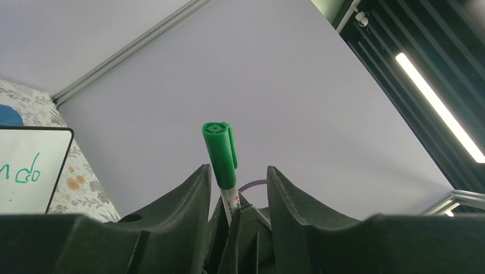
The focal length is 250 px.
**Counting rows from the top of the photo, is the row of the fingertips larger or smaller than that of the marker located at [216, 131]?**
larger

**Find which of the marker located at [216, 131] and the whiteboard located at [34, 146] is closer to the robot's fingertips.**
the marker

